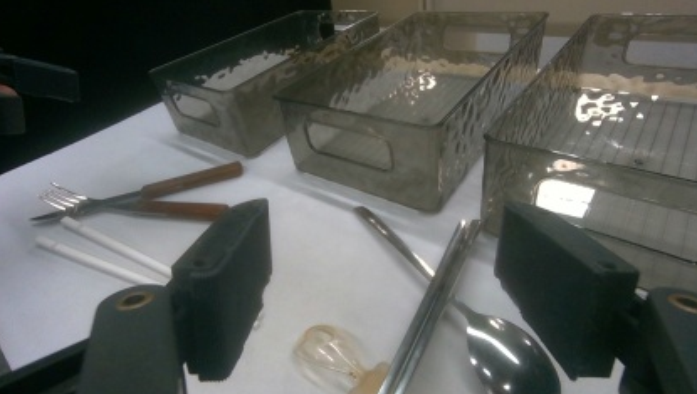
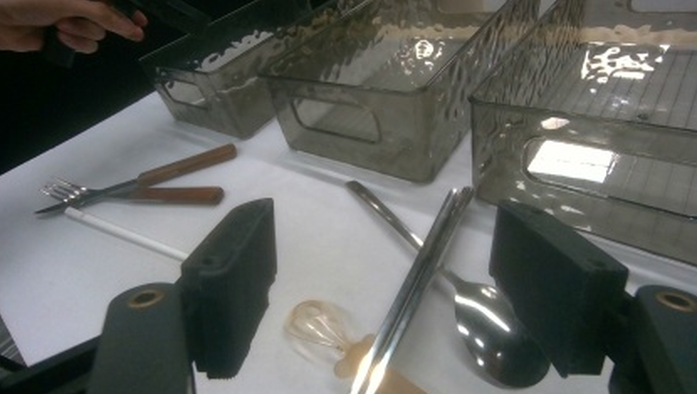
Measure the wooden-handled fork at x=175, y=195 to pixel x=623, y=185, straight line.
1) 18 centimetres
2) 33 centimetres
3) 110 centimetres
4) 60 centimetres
2
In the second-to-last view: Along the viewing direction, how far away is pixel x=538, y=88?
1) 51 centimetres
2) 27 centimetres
2
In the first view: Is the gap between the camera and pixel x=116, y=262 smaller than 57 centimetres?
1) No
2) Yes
2
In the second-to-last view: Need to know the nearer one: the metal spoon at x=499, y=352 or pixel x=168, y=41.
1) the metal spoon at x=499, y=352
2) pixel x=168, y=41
1
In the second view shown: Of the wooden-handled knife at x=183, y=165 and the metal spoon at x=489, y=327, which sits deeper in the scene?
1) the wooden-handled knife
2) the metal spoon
1
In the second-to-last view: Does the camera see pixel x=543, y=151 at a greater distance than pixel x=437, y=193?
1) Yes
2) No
2
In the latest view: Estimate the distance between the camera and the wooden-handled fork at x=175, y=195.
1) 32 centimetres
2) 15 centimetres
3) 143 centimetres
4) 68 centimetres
1
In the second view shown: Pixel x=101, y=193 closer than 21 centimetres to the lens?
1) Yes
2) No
2
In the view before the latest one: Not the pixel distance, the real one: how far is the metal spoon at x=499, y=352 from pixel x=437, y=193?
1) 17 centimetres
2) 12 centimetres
2
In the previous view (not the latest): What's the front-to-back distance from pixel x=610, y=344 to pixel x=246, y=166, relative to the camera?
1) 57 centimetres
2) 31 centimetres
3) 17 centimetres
2
